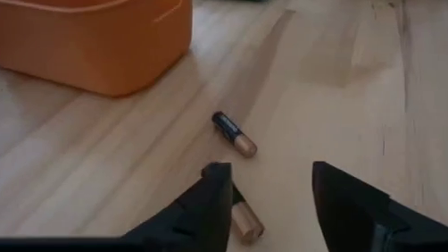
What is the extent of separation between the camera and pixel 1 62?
273 millimetres

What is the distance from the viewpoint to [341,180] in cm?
8.4

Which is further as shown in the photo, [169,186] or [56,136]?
[56,136]

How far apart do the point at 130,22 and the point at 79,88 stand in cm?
9.4

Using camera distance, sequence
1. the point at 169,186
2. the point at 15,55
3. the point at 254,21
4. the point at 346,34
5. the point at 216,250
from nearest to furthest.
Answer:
the point at 216,250, the point at 169,186, the point at 15,55, the point at 346,34, the point at 254,21

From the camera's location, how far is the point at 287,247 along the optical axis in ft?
0.470

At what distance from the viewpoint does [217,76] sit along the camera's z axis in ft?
0.855

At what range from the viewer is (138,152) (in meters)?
0.199

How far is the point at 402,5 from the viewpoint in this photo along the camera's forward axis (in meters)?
0.355

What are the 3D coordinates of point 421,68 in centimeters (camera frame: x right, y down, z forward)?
(17.9, -5.2, 25.0)

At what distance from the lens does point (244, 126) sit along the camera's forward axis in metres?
0.211

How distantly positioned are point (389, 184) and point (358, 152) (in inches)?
1.10

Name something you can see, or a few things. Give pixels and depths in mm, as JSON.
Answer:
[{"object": "orange bin", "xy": [89, 34], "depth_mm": 194}]

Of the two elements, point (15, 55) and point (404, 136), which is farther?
point (15, 55)

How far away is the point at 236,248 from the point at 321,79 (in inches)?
6.46

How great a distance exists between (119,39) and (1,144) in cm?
11.3

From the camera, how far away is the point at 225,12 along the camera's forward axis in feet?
1.193

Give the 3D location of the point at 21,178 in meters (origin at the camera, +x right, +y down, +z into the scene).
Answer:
(-0.128, 0.033, 0.190)
